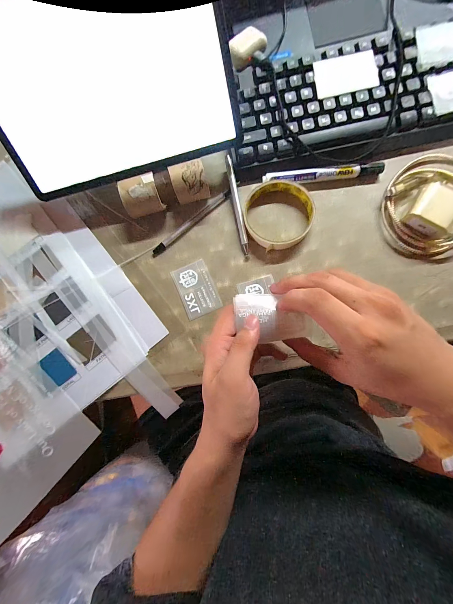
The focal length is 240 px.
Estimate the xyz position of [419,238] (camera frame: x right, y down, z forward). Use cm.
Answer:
(22.4, -7.4, 27.8)

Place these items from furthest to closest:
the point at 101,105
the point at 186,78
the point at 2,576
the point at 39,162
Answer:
the point at 2,576, the point at 186,78, the point at 101,105, the point at 39,162

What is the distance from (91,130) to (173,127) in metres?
0.125

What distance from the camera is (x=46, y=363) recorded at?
0.297 m

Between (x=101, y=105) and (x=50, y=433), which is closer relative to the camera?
(x=50, y=433)

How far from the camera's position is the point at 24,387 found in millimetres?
291

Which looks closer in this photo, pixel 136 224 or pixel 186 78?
pixel 136 224

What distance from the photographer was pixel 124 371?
289 mm

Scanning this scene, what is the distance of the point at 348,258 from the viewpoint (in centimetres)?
29.1

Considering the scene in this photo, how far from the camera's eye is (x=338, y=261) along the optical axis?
291mm

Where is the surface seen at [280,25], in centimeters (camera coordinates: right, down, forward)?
(7.2, -36.6, 31.9)

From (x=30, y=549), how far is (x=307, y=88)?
0.847m

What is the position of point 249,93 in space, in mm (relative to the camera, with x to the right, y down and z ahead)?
(28, -259, 299)

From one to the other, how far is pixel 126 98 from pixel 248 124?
0.620 ft

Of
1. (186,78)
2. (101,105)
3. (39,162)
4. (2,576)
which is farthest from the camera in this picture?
(2,576)

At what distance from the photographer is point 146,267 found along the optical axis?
0.999 ft

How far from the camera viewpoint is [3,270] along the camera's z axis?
31.1cm

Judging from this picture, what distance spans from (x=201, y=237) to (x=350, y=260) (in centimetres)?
18.6

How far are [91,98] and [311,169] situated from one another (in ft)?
0.989

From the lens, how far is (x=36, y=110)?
275 mm

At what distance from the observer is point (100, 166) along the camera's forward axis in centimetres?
34.2

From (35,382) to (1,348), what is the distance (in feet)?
0.206
